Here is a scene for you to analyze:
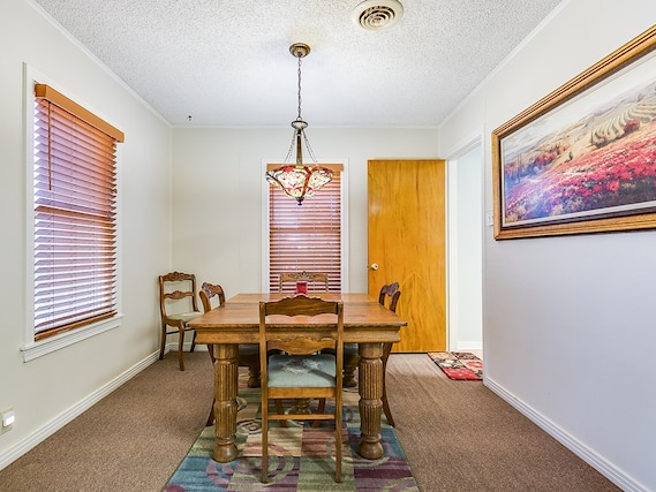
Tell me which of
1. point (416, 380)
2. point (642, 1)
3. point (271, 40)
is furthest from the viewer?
point (416, 380)

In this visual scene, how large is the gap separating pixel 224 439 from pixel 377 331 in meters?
1.02

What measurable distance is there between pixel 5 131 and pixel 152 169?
1.84 metres

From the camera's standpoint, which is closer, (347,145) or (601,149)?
(601,149)

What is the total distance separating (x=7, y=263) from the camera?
6.25 ft

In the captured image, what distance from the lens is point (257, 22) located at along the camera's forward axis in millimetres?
2282

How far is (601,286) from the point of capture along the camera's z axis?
1930mm

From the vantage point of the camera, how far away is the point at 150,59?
8.93 ft

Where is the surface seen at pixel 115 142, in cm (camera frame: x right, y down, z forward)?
(-183, -89, 306)

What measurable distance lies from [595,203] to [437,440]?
160cm

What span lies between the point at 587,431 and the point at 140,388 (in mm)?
3098

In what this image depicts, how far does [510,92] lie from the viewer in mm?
2818

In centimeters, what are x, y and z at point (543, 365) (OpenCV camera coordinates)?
(138, 77, 240)

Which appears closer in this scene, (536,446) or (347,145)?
(536,446)

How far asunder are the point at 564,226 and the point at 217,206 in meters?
3.36

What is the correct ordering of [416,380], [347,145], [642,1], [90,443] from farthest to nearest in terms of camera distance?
[347,145], [416,380], [90,443], [642,1]

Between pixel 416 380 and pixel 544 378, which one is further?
pixel 416 380

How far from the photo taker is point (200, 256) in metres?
4.18

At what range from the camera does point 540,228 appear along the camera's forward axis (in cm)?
241

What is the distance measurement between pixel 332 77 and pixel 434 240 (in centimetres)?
205

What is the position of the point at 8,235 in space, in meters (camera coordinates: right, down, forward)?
(-1.74, -0.06, 1.91)

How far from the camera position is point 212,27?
2.32m

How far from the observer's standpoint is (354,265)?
427cm
